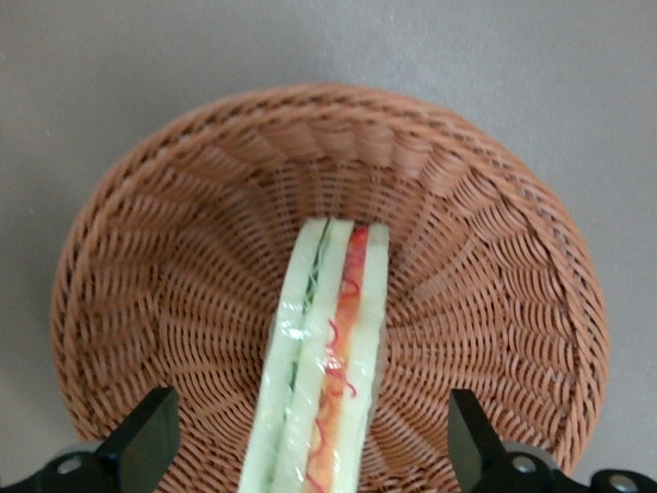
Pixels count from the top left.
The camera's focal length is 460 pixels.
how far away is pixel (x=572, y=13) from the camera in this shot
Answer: Estimated at 23.9 centimeters.
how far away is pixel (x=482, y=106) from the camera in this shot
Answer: Estimated at 25.5 centimeters.
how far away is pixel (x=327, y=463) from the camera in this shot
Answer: Estimated at 18.9 centimeters.
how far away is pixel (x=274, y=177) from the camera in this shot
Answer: Estimated at 26.2 centimeters.
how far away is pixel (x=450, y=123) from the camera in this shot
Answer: Estimated at 20.5 centimeters.
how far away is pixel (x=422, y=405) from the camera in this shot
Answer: Estimated at 28.8 centimeters.
